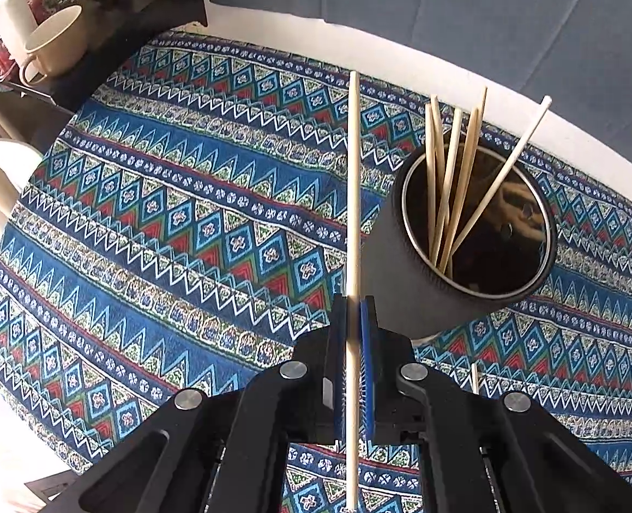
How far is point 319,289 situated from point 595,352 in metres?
0.353

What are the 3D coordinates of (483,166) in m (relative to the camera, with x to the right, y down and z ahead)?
(0.109, -0.058, 0.194)

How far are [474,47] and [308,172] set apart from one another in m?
0.327

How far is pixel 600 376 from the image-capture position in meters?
0.289

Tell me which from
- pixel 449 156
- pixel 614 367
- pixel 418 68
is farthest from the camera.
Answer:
pixel 418 68

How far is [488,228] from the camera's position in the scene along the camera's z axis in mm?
229

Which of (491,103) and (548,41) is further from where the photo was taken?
(491,103)

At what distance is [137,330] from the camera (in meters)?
0.292

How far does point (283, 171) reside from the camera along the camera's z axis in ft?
1.176

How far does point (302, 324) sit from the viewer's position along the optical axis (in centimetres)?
30.5

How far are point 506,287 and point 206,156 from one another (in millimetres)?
331

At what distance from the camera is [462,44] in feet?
1.299

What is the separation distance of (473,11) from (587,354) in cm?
48.4

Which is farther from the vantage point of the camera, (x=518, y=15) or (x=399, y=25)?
(x=399, y=25)

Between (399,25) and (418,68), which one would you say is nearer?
(399,25)

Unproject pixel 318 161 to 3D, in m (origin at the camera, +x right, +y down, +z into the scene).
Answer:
(0.002, -0.105, 0.363)

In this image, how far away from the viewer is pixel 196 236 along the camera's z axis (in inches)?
12.88

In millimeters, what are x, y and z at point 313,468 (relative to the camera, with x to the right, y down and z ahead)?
(-7, 192, 261)

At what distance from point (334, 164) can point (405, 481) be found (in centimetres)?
33.4

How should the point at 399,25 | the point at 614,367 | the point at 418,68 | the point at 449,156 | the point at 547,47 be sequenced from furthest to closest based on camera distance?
the point at 418,68
the point at 399,25
the point at 547,47
the point at 614,367
the point at 449,156

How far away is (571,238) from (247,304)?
40.3 cm

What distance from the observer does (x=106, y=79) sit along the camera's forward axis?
1.268 feet

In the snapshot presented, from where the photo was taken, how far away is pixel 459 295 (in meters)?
0.156
